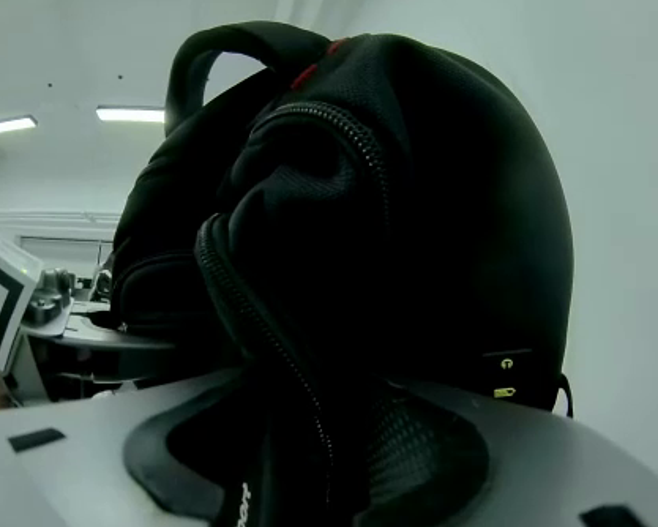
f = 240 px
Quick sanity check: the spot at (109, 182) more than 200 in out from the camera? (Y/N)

N

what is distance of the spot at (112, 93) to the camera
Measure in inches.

63.6 in

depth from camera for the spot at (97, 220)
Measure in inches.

92.0 in

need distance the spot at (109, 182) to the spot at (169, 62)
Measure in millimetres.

1699 mm

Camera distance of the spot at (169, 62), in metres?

1.663 m

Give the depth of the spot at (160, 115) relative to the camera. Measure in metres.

1.773 m

